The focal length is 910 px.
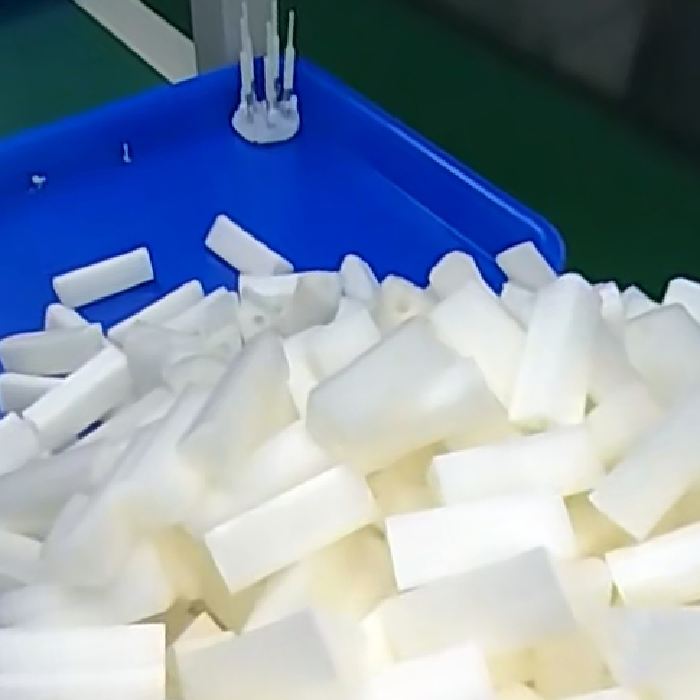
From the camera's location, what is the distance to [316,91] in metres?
0.529

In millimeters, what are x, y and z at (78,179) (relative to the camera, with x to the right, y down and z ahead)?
(-156, -98, 506)

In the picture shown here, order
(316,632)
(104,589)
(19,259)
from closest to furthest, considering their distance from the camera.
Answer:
(316,632), (104,589), (19,259)

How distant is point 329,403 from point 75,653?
0.088 m

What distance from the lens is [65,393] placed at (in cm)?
35.5

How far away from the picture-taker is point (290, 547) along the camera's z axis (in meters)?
0.243

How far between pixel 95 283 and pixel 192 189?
0.421 feet

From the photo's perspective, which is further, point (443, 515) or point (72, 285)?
point (72, 285)

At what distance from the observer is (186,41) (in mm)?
690

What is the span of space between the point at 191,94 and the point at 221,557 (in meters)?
0.358

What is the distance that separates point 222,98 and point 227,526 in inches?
13.82

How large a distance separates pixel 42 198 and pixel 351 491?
0.331m

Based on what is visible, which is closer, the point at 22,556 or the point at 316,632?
the point at 316,632

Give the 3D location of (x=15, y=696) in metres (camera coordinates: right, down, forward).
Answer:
(-0.081, 0.083, 0.218)

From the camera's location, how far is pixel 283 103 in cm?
53.1

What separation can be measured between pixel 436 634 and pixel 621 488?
62 mm

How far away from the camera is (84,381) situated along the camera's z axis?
357 millimetres

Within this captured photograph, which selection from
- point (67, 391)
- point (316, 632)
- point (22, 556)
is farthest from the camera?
point (67, 391)

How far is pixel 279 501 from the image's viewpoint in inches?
9.53

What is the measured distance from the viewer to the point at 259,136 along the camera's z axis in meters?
0.530

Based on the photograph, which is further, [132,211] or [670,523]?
[132,211]

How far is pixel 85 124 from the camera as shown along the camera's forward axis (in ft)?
1.630

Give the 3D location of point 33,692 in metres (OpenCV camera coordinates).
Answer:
(-0.076, 0.082, 0.219)
